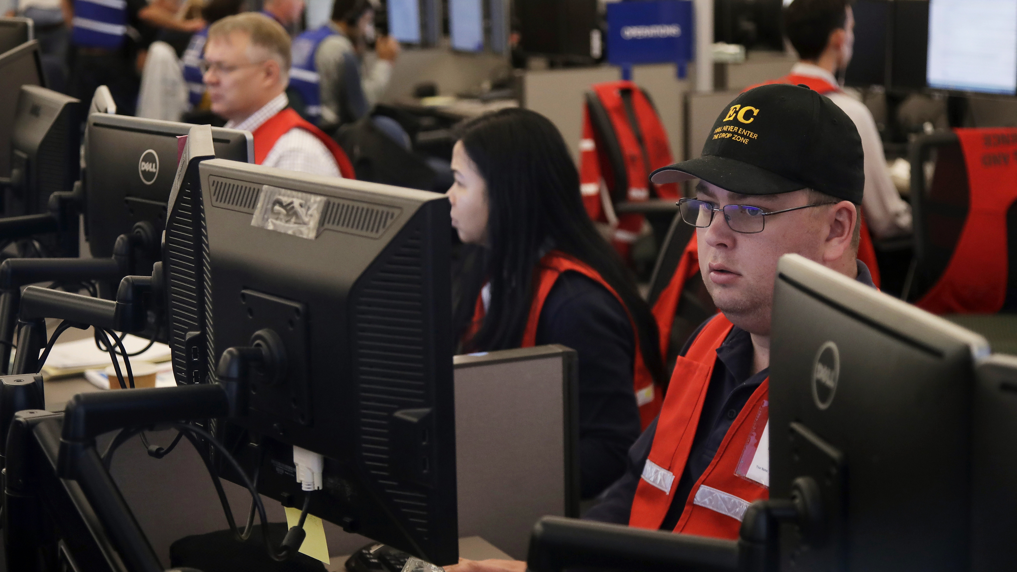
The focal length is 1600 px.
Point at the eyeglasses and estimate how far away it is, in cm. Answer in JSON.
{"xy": [731, 215], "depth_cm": 182.1}
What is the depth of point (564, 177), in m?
2.473
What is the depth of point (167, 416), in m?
1.591
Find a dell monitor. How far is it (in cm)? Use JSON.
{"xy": [339, 342], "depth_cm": 155.5}
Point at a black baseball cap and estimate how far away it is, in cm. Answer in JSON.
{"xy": [778, 147], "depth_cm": 179.6}
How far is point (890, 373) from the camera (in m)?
1.264
